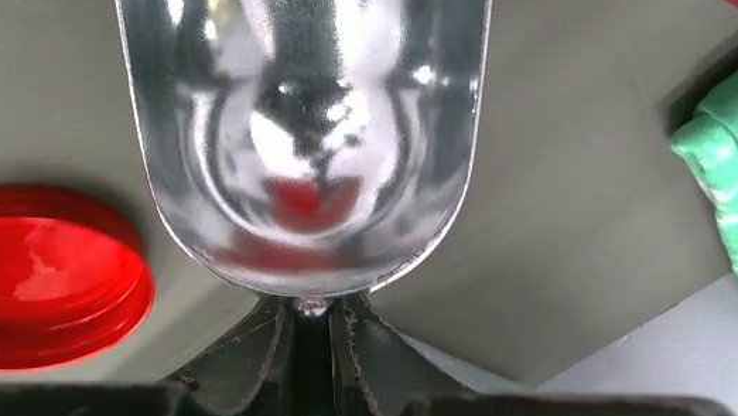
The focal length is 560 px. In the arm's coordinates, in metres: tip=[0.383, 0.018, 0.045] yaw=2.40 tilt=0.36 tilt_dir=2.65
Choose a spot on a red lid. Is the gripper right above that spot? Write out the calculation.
Red lid: pixel (14, 292)
Where the gripper would land: (288, 209)
Offset right in the image ≈ -0.080 m
Offset up in the image ≈ -0.009 m
Image right, in the arm's axes = (cos(yaw), sin(yaw)) = (cos(2.40), sin(2.40)) = (-0.737, 0.675)
Image up, in the arm's axes = (-sin(yaw), cos(yaw)) = (-0.675, -0.737)
Move = offset right × image right + offset up × image up = -0.080 × (-0.737, 0.675) + (-0.009) × (-0.675, -0.737) = (0.065, -0.047) m
Target = tip + move = (0.383, 0.018) + (0.065, -0.047) = (0.448, -0.029) m
Length of the move = √(0.065² + (-0.047)²) = 0.080 m
Lined up (within 0.02 m)? 0.080 ≥ 0.02, so no
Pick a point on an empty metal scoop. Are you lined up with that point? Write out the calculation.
Empty metal scoop: pixel (304, 72)
Where the gripper would land: (288, 209)
Offset right in the image ≈ -0.003 m
Offset up in the image ≈ 0.066 m
Image right, in the arm's axes = (cos(yaw), sin(yaw)) = (cos(2.40), sin(2.40)) = (-0.737, 0.675)
Image up, in the arm's axes = (-sin(yaw), cos(yaw)) = (-0.675, -0.737)
Move = offset right × image right + offset up × image up = -0.003 × (-0.737, 0.675) + 0.066 × (-0.675, -0.737) = (-0.042, -0.051) m
Target = tip + move = (0.383, 0.018) + (-0.042, -0.051) = (0.341, -0.033) m
Length of the move = √((-0.042)² + (-0.051)²) = 0.066 m
Lined up (within 0.02 m)? 0.066 ≥ 0.02, so no
